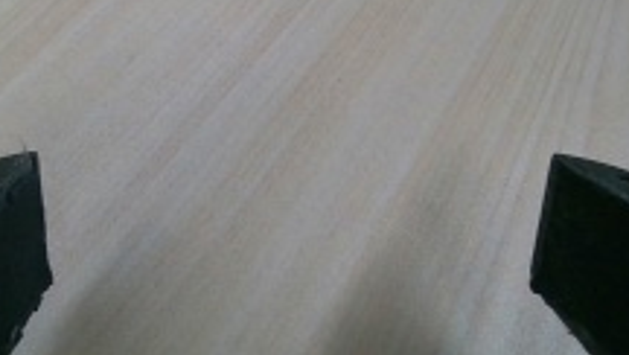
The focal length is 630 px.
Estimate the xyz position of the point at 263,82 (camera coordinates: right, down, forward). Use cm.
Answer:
(-1.2, -2.1, 14.1)

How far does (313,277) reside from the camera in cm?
12.4

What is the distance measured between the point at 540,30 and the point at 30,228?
13.1 cm

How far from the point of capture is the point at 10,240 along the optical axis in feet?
0.255

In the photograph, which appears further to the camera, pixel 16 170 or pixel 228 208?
pixel 228 208

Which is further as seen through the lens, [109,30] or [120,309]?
[109,30]

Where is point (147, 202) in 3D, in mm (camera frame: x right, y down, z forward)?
(-34, 5, 124)

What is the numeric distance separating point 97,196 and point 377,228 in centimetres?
5.7

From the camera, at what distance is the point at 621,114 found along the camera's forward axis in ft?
0.512

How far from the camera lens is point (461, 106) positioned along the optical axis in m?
0.149

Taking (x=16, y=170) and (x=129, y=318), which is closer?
(x=16, y=170)

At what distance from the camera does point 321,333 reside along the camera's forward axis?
0.393 ft

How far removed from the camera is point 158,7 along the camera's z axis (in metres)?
0.145

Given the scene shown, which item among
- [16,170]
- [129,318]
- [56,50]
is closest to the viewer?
[16,170]

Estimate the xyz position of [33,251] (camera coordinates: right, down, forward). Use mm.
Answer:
(-40, 11, 86)

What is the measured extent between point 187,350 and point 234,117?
0.050m

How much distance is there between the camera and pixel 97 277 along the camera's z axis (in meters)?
0.116

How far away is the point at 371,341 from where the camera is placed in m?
0.121

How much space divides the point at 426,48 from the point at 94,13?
0.260 feet

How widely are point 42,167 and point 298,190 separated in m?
0.053

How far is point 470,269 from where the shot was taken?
0.431 feet

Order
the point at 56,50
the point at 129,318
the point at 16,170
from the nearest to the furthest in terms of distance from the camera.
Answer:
the point at 16,170
the point at 129,318
the point at 56,50

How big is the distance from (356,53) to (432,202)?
0.040 meters
